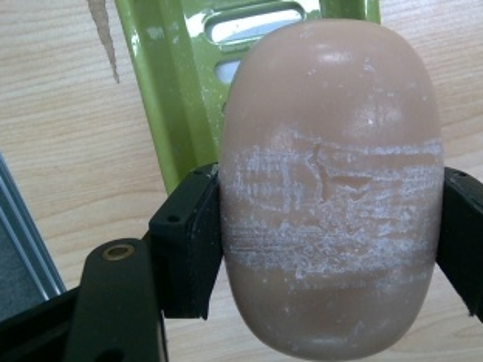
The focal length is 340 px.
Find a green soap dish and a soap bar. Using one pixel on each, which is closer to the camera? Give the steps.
Green soap dish: at (191, 34), depth ≈ 14.6 cm
Soap bar: at (333, 155), depth ≈ 6.6 cm
Comparison: 6.6 < 14.6
Closer: soap bar
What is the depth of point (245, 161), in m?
0.070
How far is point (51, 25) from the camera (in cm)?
15.4
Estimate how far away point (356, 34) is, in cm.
7.1
